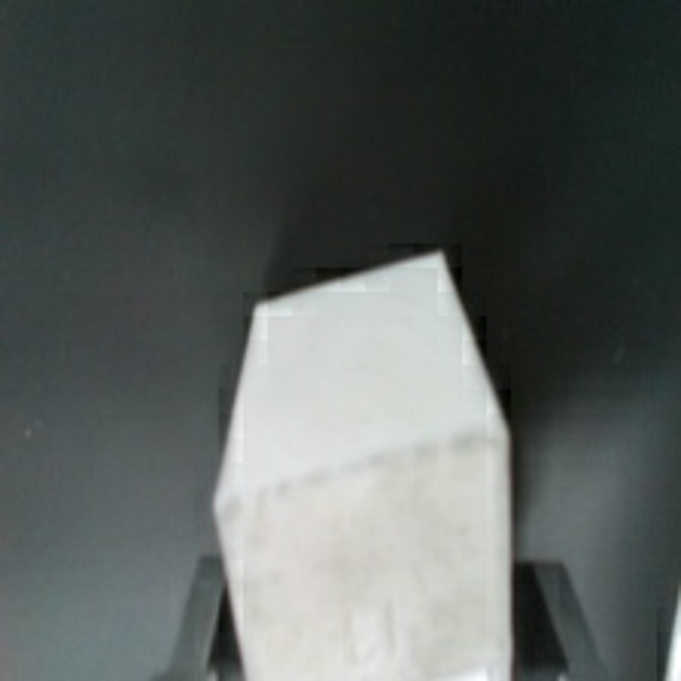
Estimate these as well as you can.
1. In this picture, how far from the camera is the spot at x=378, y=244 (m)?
0.077 meters
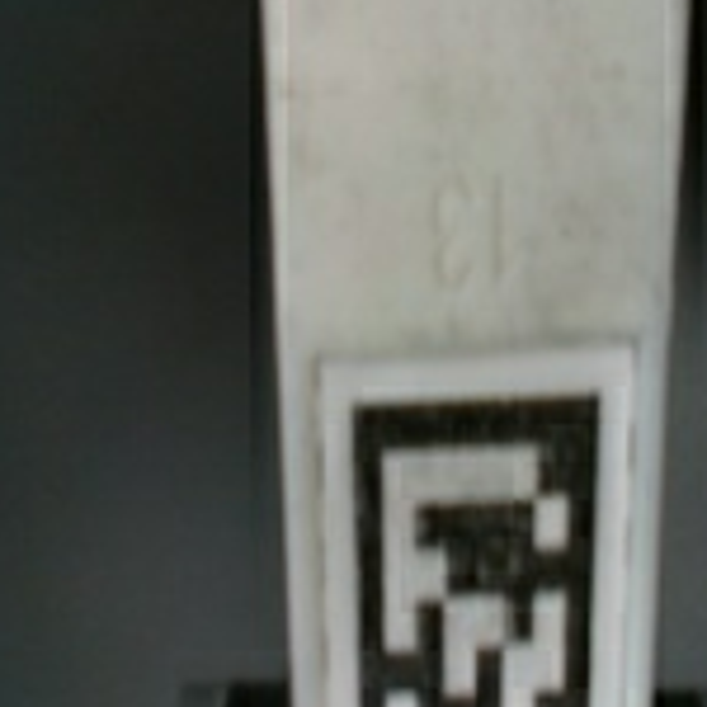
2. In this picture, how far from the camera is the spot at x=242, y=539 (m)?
0.124 meters
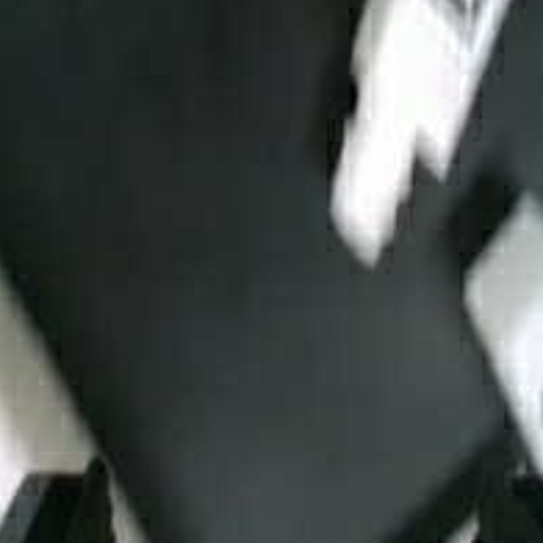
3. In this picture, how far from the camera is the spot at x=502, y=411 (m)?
0.151 meters
